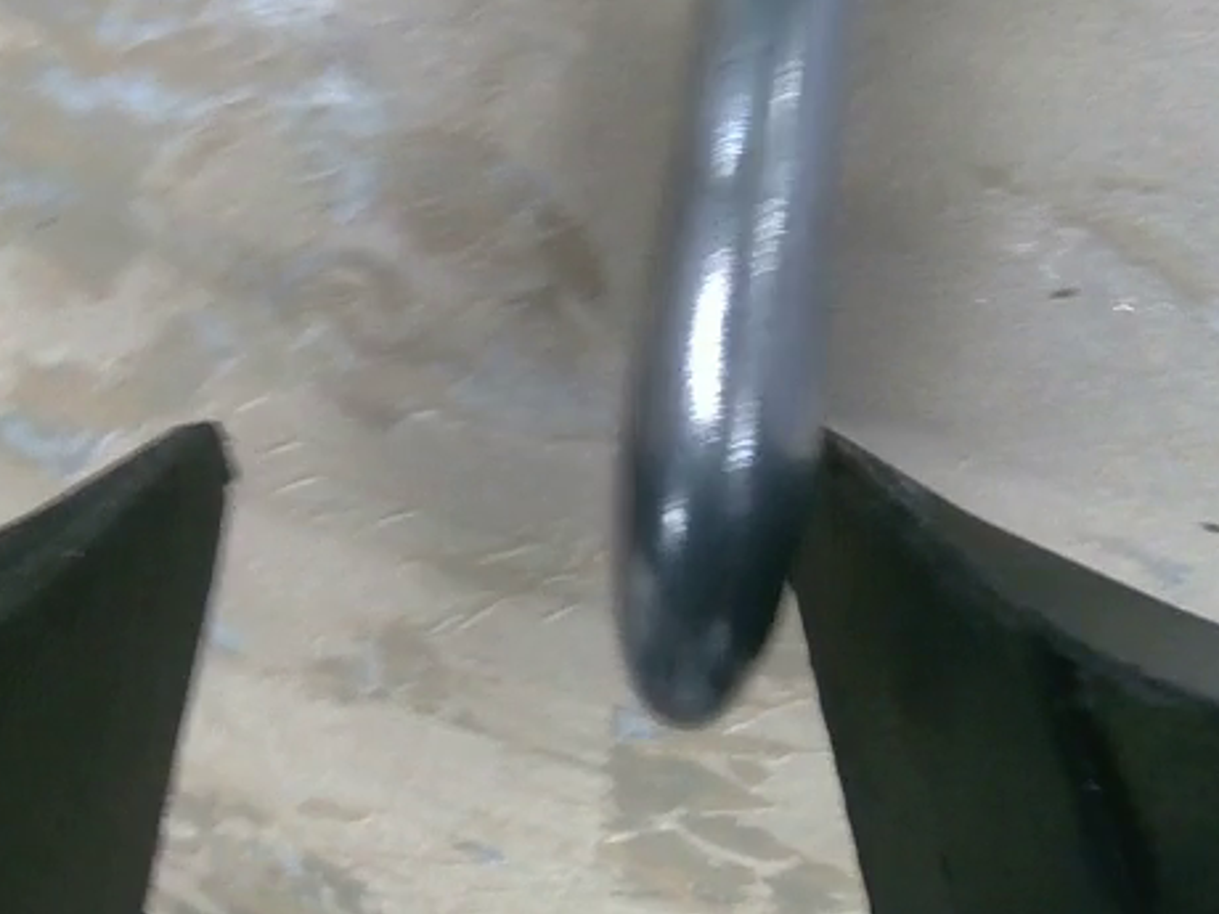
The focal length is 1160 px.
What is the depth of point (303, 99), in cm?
14.8
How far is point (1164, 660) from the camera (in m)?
0.076
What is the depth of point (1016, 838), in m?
0.082
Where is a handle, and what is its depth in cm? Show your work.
Position in the image: (724, 385)
Edge pixels: (653, 310), (822, 331)
Size in the image = √((822 - 653)² + (331 - 310)²) = 170 px
Real size ≈ 1.8 cm
Distance from the camera = focal length × real size / size in the image = 1160 × 1.8 / 170 = 12.3 cm
